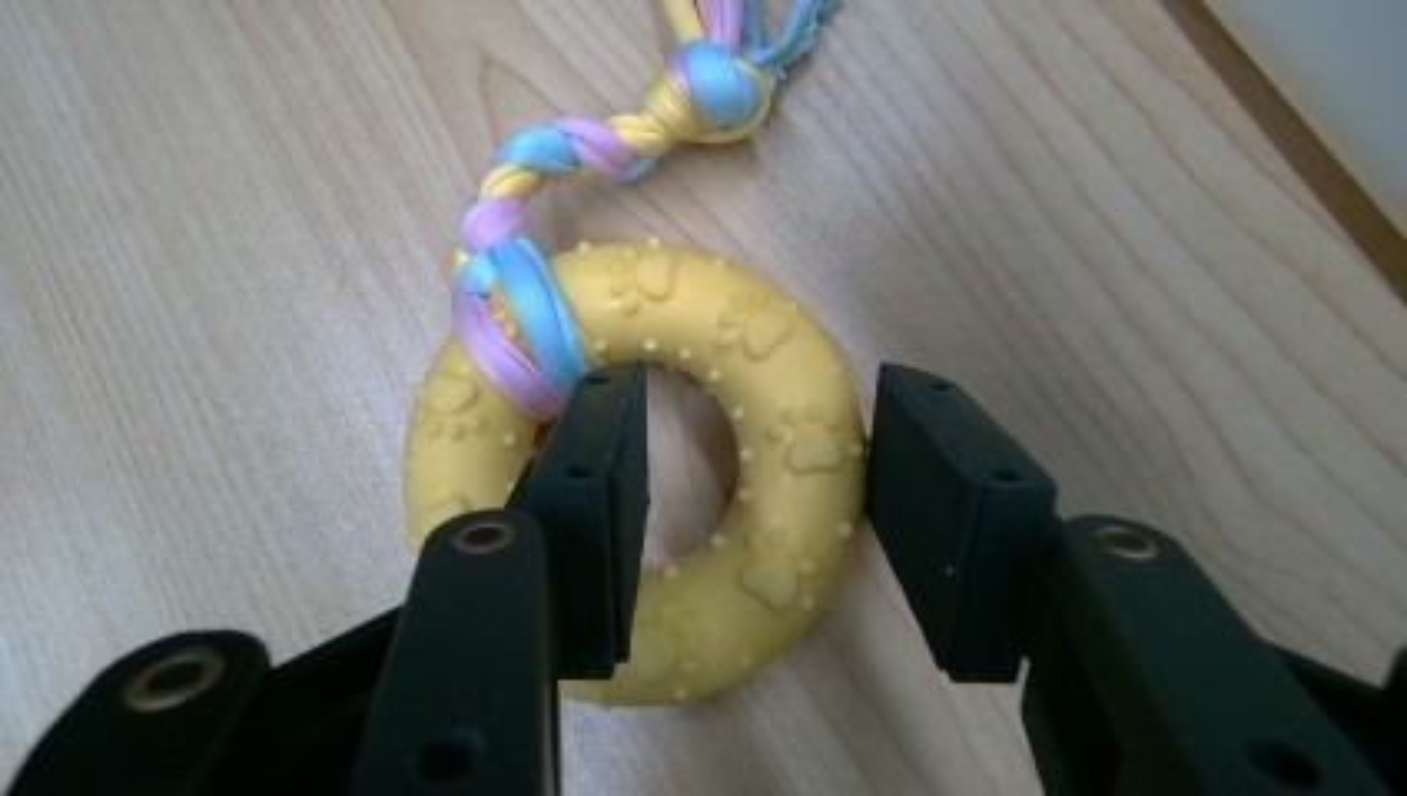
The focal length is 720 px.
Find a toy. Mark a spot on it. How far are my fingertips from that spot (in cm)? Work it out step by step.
Where the fingertips would meet: at (759, 439), depth ≈ 11.2 cm
Toy: at (652, 303), depth ≈ 9.4 cm
Ahead = object depth − fingertip depth = 9.4 − 11.2 = -1.8 cm
Right of the fingertips ≈ -1.5 cm
Down from the fingertips ≈ -1.9 cm
Total distance = √(ahead² + right² + down²) = √((-1.8)² + (-1.5)² + (-1.9)²) = 3.0 cm
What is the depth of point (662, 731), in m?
0.111
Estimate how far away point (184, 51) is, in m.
0.147
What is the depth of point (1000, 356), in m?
0.118
